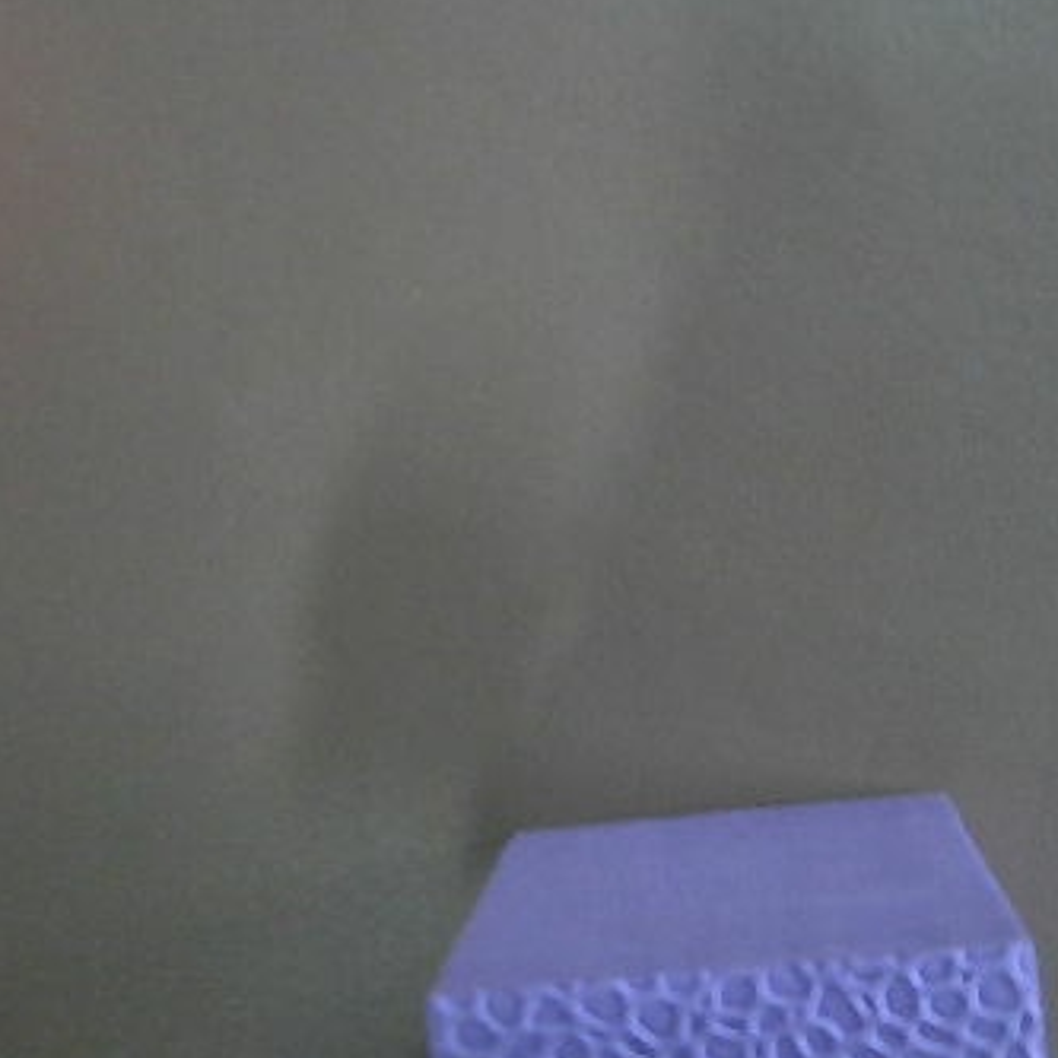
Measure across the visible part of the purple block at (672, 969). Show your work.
Physical size: about 5.9 cm
Opposite edges: (446, 969), (1034, 969)
Apparent size = 1034 - 446 = 588 px
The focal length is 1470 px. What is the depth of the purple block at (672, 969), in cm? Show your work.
Distance = focal length * physical size / apparent size = 1470 * 5.9 / 588 = 14.8 cm
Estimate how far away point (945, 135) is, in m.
0.21
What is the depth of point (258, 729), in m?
0.21
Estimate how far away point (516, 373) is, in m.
0.21
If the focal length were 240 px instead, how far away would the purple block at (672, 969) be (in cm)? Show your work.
Distance = focal length * physical size / apparent size = 240 * 5.9 / 588 = 2.4 cm
